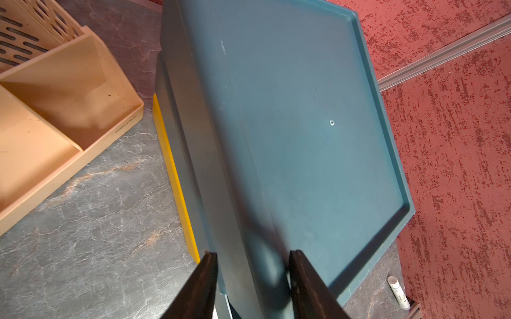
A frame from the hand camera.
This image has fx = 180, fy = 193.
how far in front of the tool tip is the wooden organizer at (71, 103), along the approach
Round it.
7 inches
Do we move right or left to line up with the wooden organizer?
Left
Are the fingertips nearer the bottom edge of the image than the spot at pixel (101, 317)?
No
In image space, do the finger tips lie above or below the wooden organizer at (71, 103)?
Below
